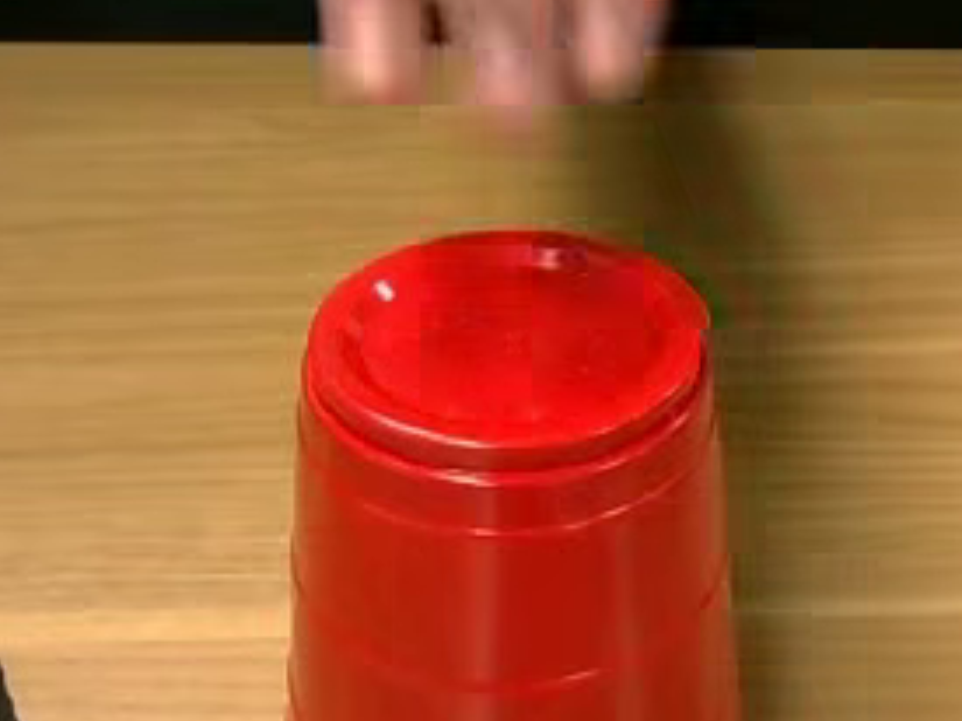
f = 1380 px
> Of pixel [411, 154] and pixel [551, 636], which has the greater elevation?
Pixel [551, 636] is higher.
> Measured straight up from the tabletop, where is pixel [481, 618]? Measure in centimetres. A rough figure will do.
It's 9cm up.
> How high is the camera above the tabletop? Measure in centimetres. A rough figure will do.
The camera is at 23cm.
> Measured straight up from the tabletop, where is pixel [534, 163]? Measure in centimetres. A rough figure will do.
It's 0cm up.
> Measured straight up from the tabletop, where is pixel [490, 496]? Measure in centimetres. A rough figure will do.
It's 11cm up.
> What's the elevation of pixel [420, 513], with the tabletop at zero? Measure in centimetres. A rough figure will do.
It's 10cm up.
